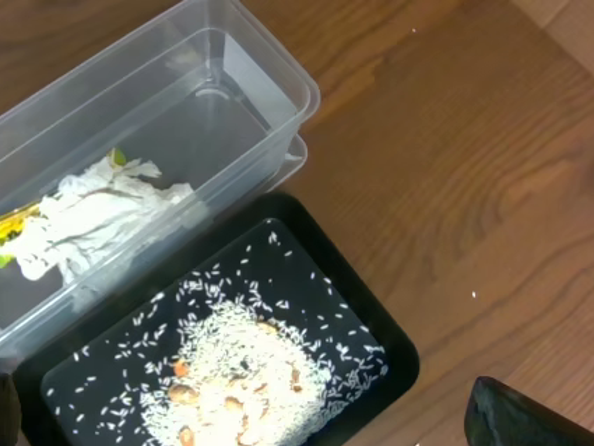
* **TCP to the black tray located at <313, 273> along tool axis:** 0.284 m
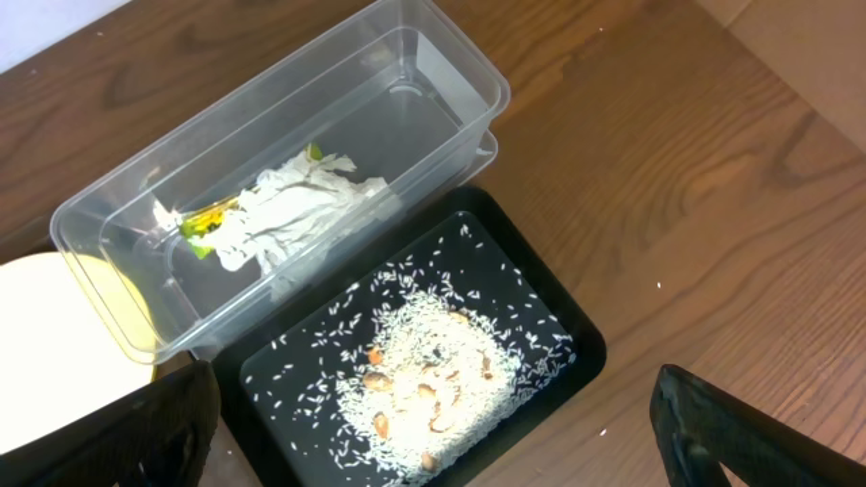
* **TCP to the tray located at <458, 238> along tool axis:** 0.291 m
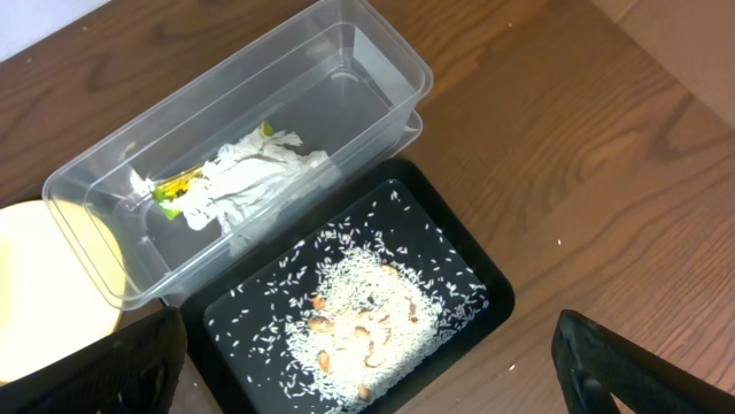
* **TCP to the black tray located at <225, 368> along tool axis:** 0.188 m
